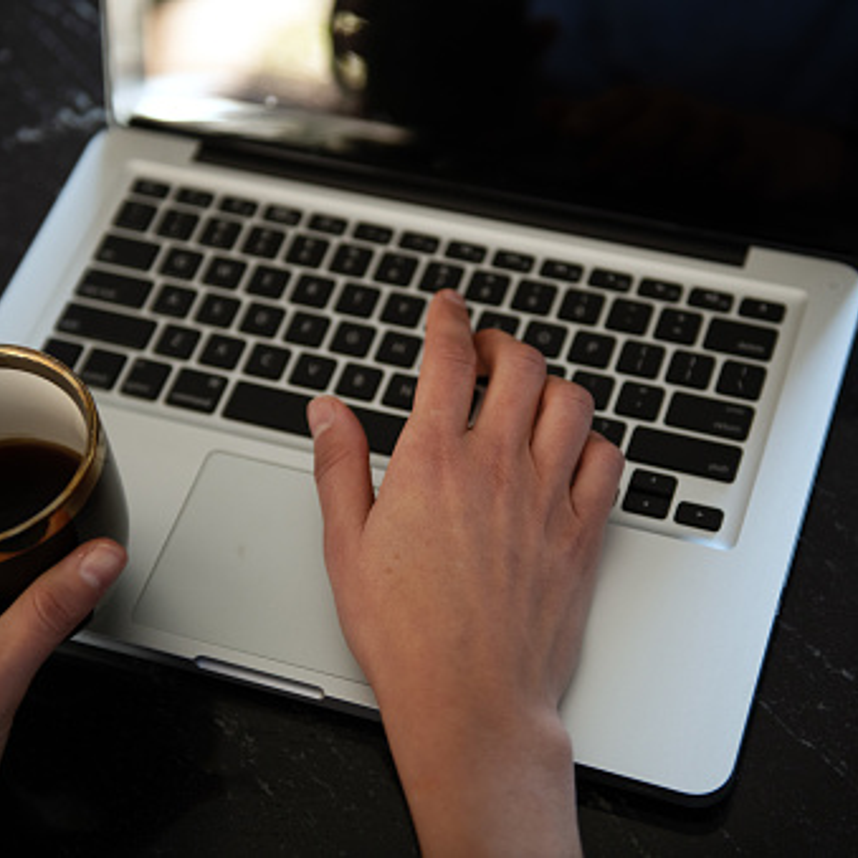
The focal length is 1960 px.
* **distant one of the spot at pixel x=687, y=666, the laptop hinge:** the laptop hinge
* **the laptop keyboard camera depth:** 74 centimetres
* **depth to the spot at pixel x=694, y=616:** 67 centimetres
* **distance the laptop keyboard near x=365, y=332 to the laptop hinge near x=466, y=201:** 8 centimetres
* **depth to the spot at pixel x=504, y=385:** 68 centimetres
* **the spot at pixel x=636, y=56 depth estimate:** 72 centimetres
